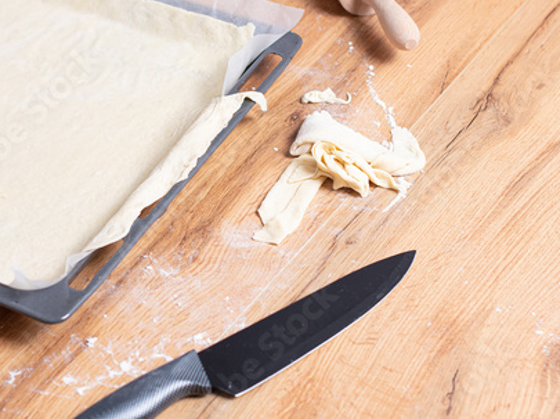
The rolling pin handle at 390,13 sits 100.3 cm from the camera.
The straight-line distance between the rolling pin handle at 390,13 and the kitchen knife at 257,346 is 37.7 cm.
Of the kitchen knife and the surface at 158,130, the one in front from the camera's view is the kitchen knife.
